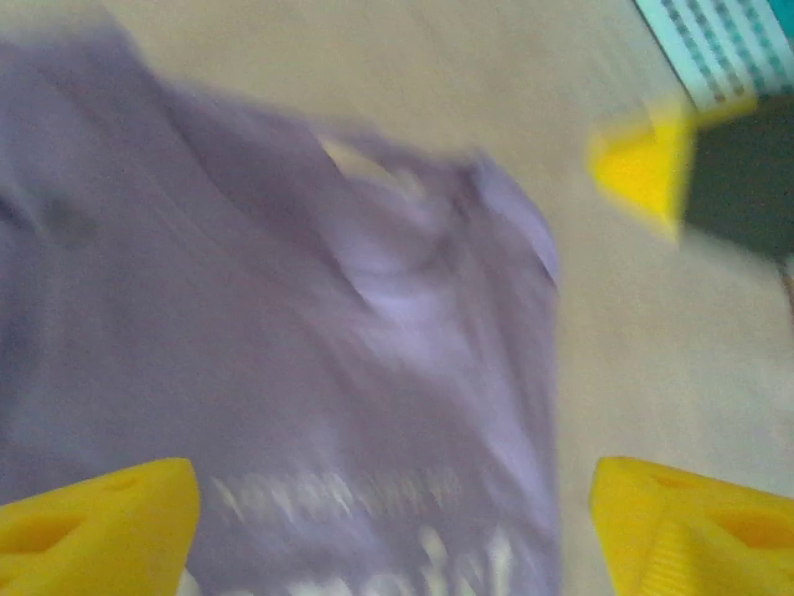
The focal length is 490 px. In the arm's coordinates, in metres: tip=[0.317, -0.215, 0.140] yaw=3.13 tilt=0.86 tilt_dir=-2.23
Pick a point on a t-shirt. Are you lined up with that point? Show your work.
T-shirt: at (263, 316)
Where the gripper would land, going straight down: (216, 441)
Offset right in the image: about 0.015 m
Offset up in the image: about 0.050 m
Image right, in the arm's axes = (cos(yaw), sin(yaw)) = (cos(3.13), sin(3.13)) = (-1.000, 0.012)
Image up, in the arm's axes = (-sin(yaw), cos(yaw)) = (-0.012, -1.000)
Move = offset right * image right + offset up * image up = 0.015 * (-1.000, 0.012) + 0.050 * (-0.012, -1.000) = (-0.016, -0.050) m
Target = tip + move = (0.317, -0.215) + (-0.016, -0.050) = (0.301, -0.265) m
Length of the move = sqrt((-0.016)^2 + (-0.050)^2) = 0.052 m
Lined up (within 0.02 m)? 0.052 >= 0.02, so no
